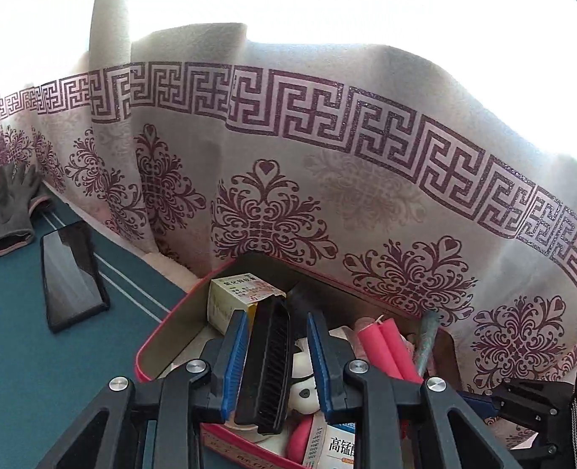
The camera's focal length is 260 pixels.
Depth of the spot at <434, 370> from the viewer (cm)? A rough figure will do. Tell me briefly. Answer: Measured from the camera, the spot at <434, 370> is 21cm away.
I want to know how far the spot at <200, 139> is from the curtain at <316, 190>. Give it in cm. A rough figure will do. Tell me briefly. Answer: Going straight from the spot at <200, 139> to the curtain at <316, 190> covers 12cm.
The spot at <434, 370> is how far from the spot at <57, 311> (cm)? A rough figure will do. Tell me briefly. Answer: The direct distance between the spot at <57, 311> and the spot at <434, 370> works out to 40cm.
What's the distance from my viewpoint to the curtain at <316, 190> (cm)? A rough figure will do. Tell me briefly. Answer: In camera coordinates, the curtain at <316, 190> has a depth of 21cm.
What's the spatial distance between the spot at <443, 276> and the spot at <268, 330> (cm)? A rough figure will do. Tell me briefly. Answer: The spot at <268, 330> lies at a distance from the spot at <443, 276> of about 15cm.
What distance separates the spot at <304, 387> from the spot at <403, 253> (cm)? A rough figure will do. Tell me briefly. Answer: A straight line from the spot at <304, 387> to the spot at <403, 253> would be 13cm long.
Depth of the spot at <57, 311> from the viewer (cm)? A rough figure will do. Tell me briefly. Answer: The distance between the lens and the spot at <57, 311> is 18cm.
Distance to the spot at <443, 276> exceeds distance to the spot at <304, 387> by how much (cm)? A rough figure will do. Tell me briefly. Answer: With the spot at <304, 387> set to zero depth, the spot at <443, 276> sits at 4cm.
